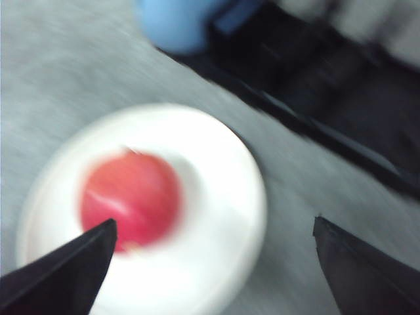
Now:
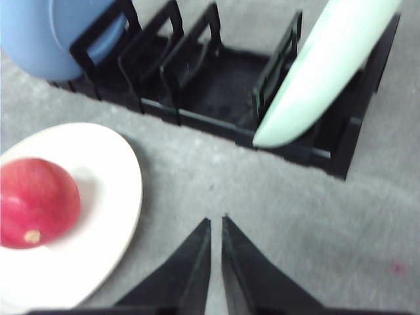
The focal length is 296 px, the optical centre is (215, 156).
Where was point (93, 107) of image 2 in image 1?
[202, 88]
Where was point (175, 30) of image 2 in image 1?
[326, 17]
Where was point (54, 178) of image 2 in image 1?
[171, 182]
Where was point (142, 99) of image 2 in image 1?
[267, 96]
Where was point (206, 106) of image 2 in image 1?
[346, 123]
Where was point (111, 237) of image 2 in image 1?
[215, 259]
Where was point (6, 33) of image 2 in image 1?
out of view
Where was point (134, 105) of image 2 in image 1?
[253, 99]
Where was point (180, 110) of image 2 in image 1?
[314, 122]
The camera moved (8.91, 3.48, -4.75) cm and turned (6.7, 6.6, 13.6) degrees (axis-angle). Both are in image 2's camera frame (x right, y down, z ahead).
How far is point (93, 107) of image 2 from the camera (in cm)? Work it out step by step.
Match in image 1: (202, 88)
Lens distortion: small
With the camera's turn undone = (202, 88) rotated by (-6.7, -6.6, -13.6) degrees = (157, 132)
Parallax in x = 157 - 93 = 64 px
Pixels from centre = 157 - 215 = -58 px
Depth = (focal length * move right - pixels from centre * move ahead) / parallax = (296 * 8.91 - (-58) * (-4.75)) / 64 = (2637.36 - 275.5) / 64 = 2361.86 / 64 = 36.9 cm
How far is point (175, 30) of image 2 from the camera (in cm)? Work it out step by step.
Match in image 1: (326, 17)
Lens distortion: small
With the camera's turn undone = (326, 17) rotated by (-6.7, -6.6, -13.6) degrees = (256, 44)
Parallax in x = 256 - 175 = 81 px
Pixels from centre = 256 - 215 = 41 px
Depth = (focal length * move right - pixels from centre * move ahead) / parallax = (296 * 8.91 - 41 * (-4.75)) / 81 = (2637.36 - (-194.75)) / 81 = 2832.11 / 81 = 35.0 cm
